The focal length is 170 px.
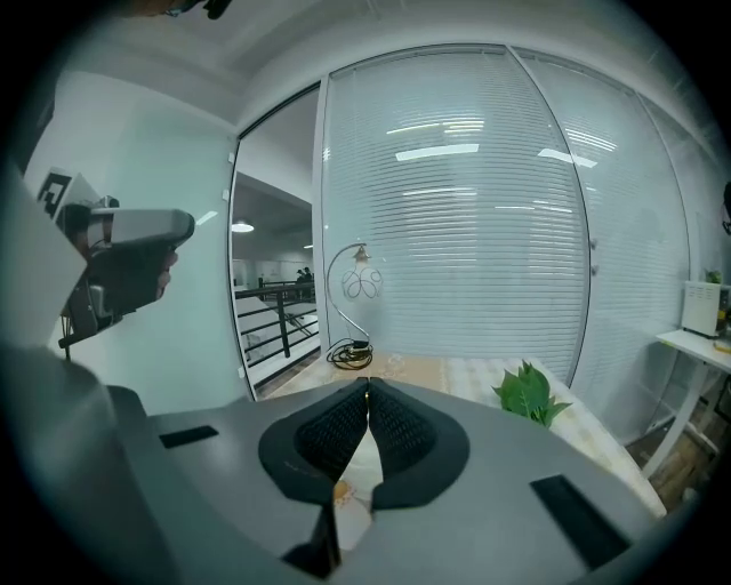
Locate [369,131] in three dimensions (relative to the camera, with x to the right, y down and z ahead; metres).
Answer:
(0.014, -0.702, 0.597)

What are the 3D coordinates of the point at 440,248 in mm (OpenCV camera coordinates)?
(255, -150, 559)

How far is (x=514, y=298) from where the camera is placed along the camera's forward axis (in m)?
0.475

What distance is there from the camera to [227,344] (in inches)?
42.19

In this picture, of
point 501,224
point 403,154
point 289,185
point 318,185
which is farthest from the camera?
point 289,185

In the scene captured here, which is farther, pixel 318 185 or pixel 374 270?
pixel 318 185

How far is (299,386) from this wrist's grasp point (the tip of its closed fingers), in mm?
428

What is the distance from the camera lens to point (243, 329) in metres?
1.497

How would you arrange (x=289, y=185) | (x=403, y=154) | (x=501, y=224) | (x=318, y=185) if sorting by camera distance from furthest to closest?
(x=289, y=185) → (x=318, y=185) → (x=403, y=154) → (x=501, y=224)

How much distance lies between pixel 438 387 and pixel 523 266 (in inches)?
18.71

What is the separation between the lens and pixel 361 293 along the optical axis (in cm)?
51.2

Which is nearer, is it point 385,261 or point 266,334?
point 385,261

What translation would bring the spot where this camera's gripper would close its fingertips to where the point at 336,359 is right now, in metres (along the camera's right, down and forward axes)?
(-0.096, 0.180, 0.461)

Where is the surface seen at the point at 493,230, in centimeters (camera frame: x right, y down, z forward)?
(42.4, -20.5, 47.9)

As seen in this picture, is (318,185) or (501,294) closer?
(501,294)

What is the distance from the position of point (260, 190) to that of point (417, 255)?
1.851 metres

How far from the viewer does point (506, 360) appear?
0.481m

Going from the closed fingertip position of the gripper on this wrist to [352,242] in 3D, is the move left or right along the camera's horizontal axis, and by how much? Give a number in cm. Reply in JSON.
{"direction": "left", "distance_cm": 4.9}

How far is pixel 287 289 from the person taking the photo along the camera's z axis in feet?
6.414

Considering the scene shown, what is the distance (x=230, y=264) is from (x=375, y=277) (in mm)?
1194

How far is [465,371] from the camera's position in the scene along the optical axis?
46.6cm

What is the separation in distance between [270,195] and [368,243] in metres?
1.908

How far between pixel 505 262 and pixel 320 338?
81.7cm

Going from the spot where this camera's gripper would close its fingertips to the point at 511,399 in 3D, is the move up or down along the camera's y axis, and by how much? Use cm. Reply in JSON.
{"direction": "down", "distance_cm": 16.0}

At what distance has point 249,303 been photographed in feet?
5.218

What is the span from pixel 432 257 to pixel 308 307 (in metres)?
2.464

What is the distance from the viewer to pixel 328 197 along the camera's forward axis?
0.698m
